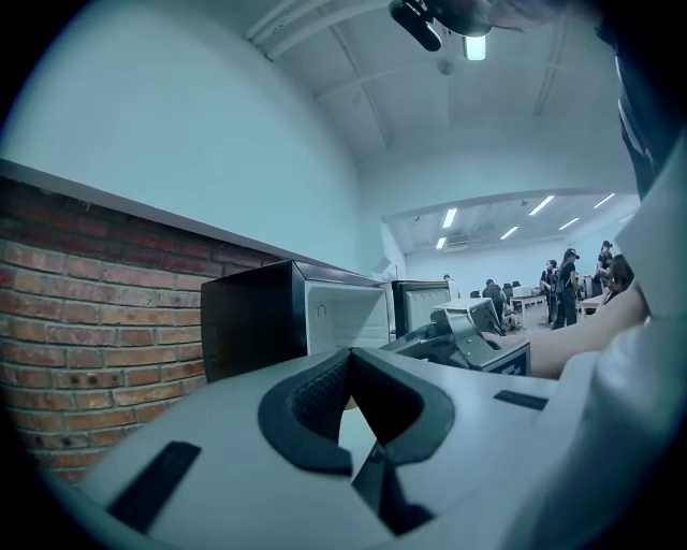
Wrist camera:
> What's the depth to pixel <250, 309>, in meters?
0.204 m.
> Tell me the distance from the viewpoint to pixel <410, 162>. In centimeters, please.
173.0 cm.
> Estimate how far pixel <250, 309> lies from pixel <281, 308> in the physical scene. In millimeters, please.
67 mm.
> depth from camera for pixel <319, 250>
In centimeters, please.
98.3 cm.
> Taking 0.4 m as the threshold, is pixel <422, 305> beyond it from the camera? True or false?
True.
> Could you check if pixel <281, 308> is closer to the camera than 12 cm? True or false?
False.
